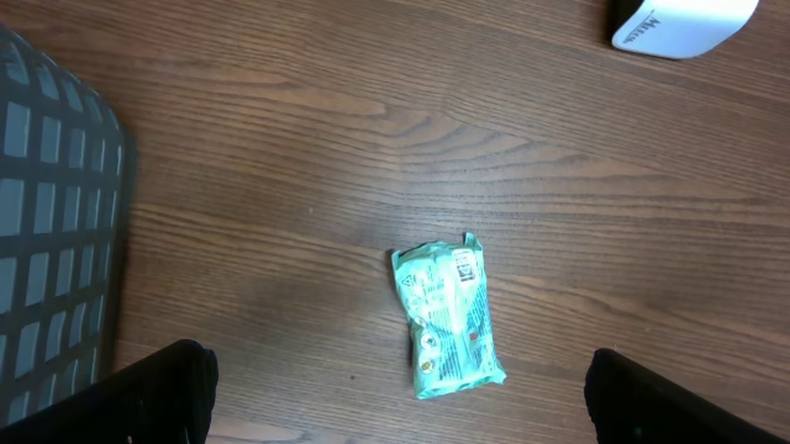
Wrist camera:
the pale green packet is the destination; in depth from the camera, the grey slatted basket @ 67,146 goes farther
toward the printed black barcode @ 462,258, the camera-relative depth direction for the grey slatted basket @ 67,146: farther
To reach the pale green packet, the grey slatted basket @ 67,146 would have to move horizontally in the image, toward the right.
